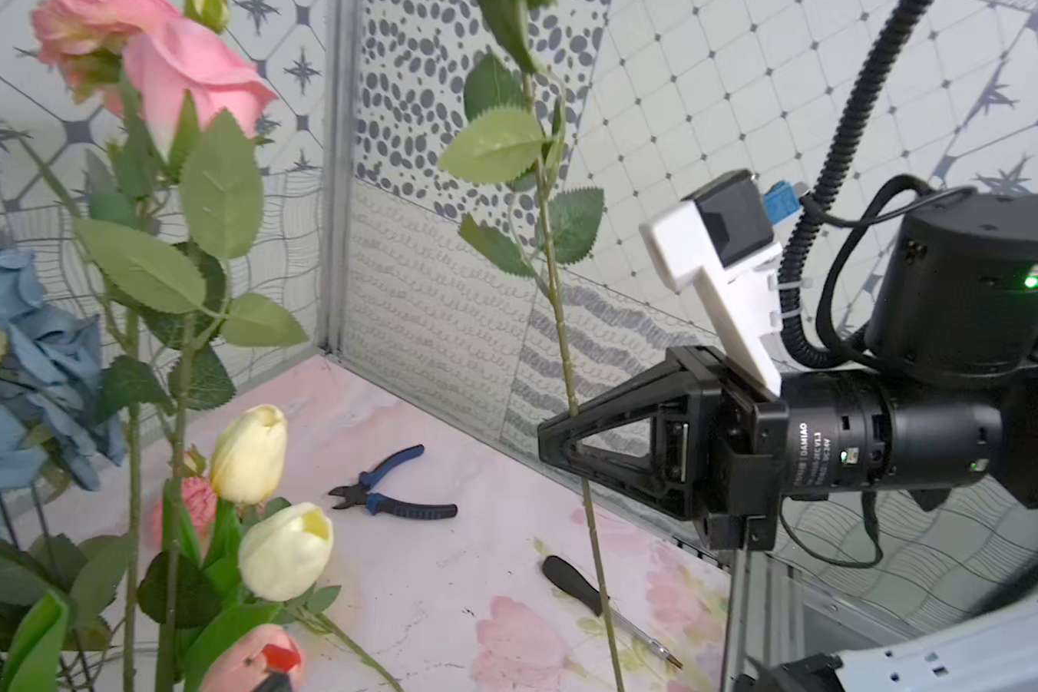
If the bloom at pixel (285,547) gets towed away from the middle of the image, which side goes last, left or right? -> Right
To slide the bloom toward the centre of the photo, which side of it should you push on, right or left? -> Left
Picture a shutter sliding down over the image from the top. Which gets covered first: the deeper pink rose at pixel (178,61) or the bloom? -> The deeper pink rose
